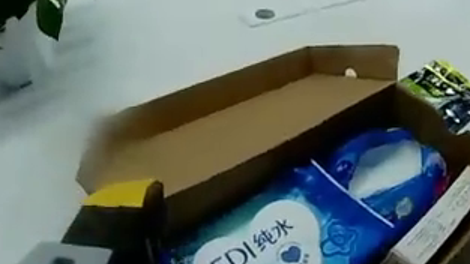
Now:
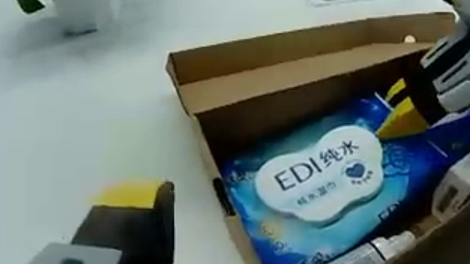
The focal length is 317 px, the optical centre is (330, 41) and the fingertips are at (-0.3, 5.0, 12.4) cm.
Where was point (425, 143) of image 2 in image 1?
[368, 213]
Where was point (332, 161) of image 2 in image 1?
[266, 244]
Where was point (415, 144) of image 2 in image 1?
[356, 215]
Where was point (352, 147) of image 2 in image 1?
[286, 227]
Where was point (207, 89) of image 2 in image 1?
[133, 163]
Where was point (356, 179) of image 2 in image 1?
out of view
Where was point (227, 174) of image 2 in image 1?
[165, 262]
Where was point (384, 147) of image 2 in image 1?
[322, 222]
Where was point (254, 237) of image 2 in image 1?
out of view
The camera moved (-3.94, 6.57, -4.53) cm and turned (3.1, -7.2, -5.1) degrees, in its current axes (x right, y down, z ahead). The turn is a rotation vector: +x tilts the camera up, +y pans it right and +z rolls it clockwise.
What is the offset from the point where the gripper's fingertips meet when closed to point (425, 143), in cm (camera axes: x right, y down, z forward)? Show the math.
Match in image 1: (368, 213)
Lens distortion: too large to triangulate
Depth: about 26.5 cm
Right of the camera: about 8.6 cm
Down from the camera: about 9.2 cm
Offset = (right, down, depth) - fingertips = (8.6, 9.2, 26.5) - (-0.3, 5.0, 12.4) = (8.9, 4.2, 14.1) cm
Between the fingers? no
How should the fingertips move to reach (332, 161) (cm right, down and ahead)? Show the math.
Match in image 1: (266, 244)
Lens distortion: too large to triangulate
Depth: about 24.7 cm
Right of the camera: about 0.2 cm
Down from the camera: about 9.8 cm
Offset = (right, down, depth) - fingertips = (0.2, 9.8, 24.7) - (-0.3, 5.0, 12.4) = (0.5, 4.8, 12.3) cm
Between the fingers? no
